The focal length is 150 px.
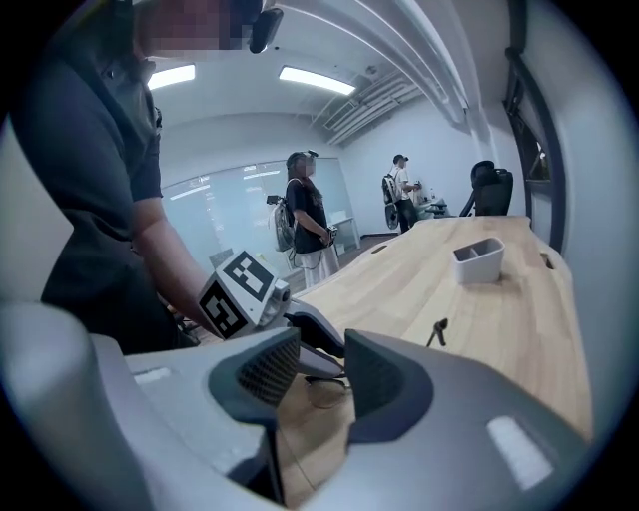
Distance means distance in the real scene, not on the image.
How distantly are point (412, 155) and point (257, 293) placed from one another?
4033 millimetres

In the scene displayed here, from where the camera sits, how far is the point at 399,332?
24.8 centimetres

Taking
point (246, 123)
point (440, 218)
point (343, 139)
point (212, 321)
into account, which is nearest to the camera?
point (212, 321)

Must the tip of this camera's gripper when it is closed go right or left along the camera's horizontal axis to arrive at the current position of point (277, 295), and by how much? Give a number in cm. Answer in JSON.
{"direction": "left", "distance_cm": 4.7}

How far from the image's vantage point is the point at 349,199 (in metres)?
4.37

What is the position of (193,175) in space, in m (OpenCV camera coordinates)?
(-2.409, -1.494, 2.151)

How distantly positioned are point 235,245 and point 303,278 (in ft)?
4.93

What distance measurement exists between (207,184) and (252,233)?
1.33 metres

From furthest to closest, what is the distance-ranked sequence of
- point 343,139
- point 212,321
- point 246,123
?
point 343,139
point 246,123
point 212,321

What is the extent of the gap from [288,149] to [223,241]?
8.572ft

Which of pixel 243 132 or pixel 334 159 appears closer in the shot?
pixel 243 132

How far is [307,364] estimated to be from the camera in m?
0.15

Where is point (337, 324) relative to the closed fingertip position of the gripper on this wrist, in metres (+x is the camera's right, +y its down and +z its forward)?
(0.048, 0.112, 0.221)

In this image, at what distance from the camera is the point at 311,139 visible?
350.2 centimetres

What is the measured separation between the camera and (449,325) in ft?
0.69

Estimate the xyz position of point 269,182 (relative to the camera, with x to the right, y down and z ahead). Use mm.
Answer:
(-1125, -1580, 3035)

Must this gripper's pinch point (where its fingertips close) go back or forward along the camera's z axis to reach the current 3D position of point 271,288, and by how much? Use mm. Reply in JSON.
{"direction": "forward", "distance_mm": 66}

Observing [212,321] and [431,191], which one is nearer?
[212,321]

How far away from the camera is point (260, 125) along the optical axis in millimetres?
2741

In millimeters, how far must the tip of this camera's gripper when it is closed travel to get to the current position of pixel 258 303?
66

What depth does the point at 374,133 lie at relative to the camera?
3.15 meters

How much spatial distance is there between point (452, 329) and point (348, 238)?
12.560ft

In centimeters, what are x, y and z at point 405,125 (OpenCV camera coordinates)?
(194.7, -292.5, 251.1)

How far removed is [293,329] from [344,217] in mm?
3669

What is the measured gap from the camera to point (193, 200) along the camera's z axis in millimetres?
2222

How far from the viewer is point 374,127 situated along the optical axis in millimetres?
3069
